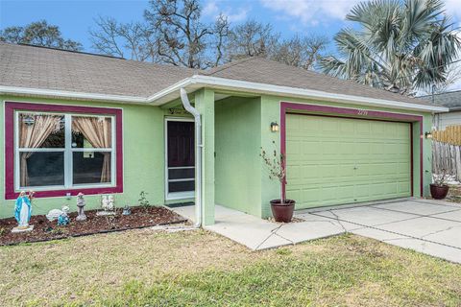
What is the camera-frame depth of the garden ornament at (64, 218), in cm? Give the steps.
Edge pixels: (63, 212), (63, 226)
Real size across the view ≈ 25.2 cm
Apparent size = 226 - 212 = 14 px
Focal length ≈ 320 px
Distance from the camera = focal length * real size / apparent size = 320 * 25.2 / 14 = 576.0 cm
